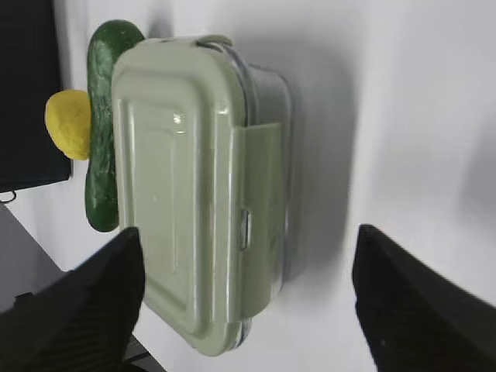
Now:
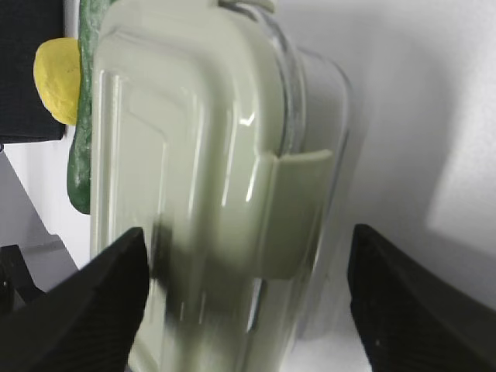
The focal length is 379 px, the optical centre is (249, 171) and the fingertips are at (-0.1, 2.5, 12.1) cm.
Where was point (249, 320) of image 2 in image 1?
[243, 239]
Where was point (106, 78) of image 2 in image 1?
[123, 104]
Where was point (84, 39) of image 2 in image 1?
[93, 85]
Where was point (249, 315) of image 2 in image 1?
[242, 236]
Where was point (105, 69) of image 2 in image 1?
[122, 98]
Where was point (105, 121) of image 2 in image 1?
[125, 134]
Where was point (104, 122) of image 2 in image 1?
[124, 135]
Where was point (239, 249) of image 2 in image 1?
[228, 195]
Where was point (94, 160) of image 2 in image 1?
[118, 166]
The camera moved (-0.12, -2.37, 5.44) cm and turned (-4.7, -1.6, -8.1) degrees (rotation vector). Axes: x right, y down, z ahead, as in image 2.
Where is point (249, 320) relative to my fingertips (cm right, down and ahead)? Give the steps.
Match in image 1: (243, 239)
Lens distortion: small
Without the rotation = (243, 239) rotated by (4.7, 1.6, 8.1) degrees = (246, 207)
Disparity in y = 207 − 320 = -113 px
Pixels from centre = 207 − 171 = 36 px
Depth = (focal length × move down − pixels from centre × move ahead) / disparity = (379 × (-2.37) − 36 × 5.44) / (-113) = (-898.23 − 195.84) / (-113) = -1094.07 / (-113) = 9.7 cm
Right of the camera = (x − centre x) × depth / focal length = (249 − 249) × 9.7 / 379 = 0.0 cm
Down from the camera = (y − centre y) × depth / focal length = (320 − 171) × 9.7 / 379 = 3.8 cm
Offset = (right, down, depth) − fingertips = (0.0, 3.8, 9.7) − (-0.1, 2.5, 12.1) = (0.1, 1.3, -2.4) cm
Between the fingers? maybe
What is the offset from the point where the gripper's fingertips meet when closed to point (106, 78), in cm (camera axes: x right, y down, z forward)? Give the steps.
Match in image 1: (123, 104)
Lens distortion: small
Without the rotation = (123, 104) rotated by (4.7, 1.6, 8.1) degrees = (145, 56)
Disparity in x = 145 − 106 = 39 px
Pixels from centre = 145 − 249 = -104 px
Depth = (focal length × move right − pixels from centre × move ahead) / disparity = (379 × (-0.12) − (-104) × 5.44) / 39 = (-45.48 − (-565.76)) / 39 = 520.28 / 39 = 13.3 cm
Right of the camera = (x − centre x) × depth / focal length = (106 − 249) × 13.3 / 379 = -5.0 cm
Down from the camera = (y − centre y) × depth / focal length = (78 − 171) × 13.3 / 379 = -3.3 cm
Offset = (right, down, depth) − fingertips = (-5.0, -3.3, 13.3) − (-0.1, 2.5, 12.1) = (-4.9, -5.8, 1.2) cm
Between the fingers? no
